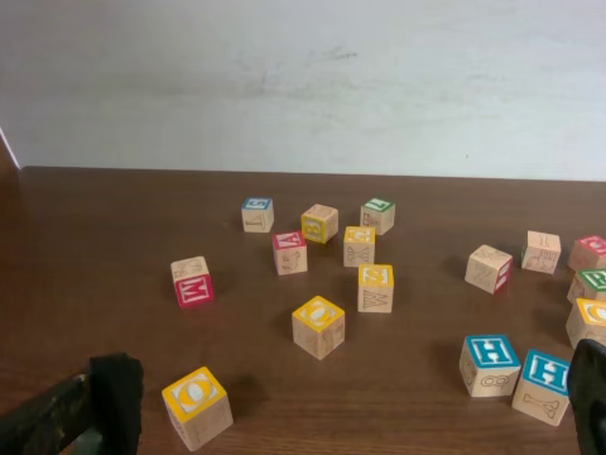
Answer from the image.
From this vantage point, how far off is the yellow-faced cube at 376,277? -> 14.1 in
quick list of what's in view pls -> Wooden letter blocks with coloured faces, a dark brown surface, a pale wall and black gripper fingers at the edges.
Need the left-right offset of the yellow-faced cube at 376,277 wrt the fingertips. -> 1.2 in to the right
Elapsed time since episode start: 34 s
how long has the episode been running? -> The episode has been running for 34 s.
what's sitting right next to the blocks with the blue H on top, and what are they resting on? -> The two blue H blocks sit next to each other on the dark brown tabletop.
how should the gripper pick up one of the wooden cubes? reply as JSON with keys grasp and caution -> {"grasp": "close the fingers on two opposite flat sides", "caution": "align with the faces first and avoid bumping neighbouring cubes"}
